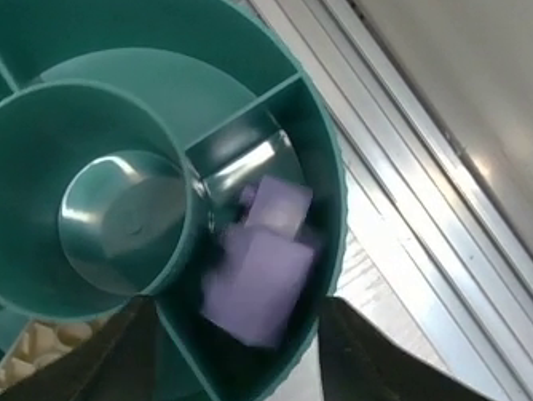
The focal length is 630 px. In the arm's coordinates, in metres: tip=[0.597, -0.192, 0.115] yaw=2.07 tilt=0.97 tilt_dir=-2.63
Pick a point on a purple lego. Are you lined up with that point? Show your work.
Purple lego: pixel (256, 286)
Spot straight below the gripper: (238, 305)
Offset right in the image ≈ 0.004 m
Offset up in the image ≈ 0.006 m
Image right, in the arm's axes = (cos(yaw), sin(yaw)) = (cos(2.07), sin(2.07)) = (-0.479, 0.878)
Image up, in the arm's axes = (-sin(yaw), cos(yaw)) = (-0.878, -0.479)
Move = offset right × image right + offset up × image up = 0.004 × (-0.479, 0.878) + 0.006 × (-0.878, -0.479) = (-0.007, 0.001) m
New position = tip + move = (0.597, -0.192) + (-0.007, 0.001) = (0.590, -0.191) m
Length of the move = √((-0.007)² + 0.001²) = 0.007 m
Lined up (within 0.02 m)? 0.007 < 0.02, so yes
